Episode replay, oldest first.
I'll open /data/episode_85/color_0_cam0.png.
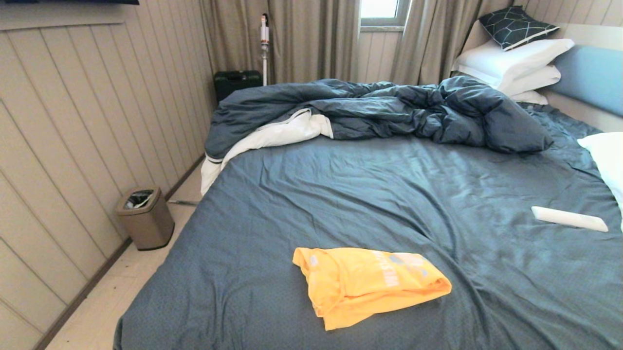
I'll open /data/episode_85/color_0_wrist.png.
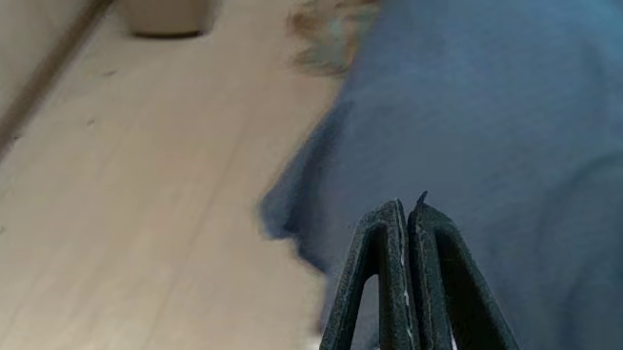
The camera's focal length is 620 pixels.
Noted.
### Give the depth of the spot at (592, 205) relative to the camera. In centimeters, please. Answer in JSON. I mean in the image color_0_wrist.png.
{"estimate_cm": 32.2}

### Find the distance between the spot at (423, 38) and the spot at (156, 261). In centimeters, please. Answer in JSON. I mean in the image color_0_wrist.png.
{"estimate_cm": 57.6}

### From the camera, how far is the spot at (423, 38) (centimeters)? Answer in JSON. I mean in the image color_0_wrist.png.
{"estimate_cm": 36.7}

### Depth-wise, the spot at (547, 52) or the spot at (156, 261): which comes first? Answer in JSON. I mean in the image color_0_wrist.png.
{"estimate": "spot at (547, 52)"}

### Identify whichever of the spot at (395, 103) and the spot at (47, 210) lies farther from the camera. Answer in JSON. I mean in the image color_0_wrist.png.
{"estimate": "spot at (47, 210)"}

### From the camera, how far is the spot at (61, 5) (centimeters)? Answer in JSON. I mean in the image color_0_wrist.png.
{"estimate_cm": 100.6}

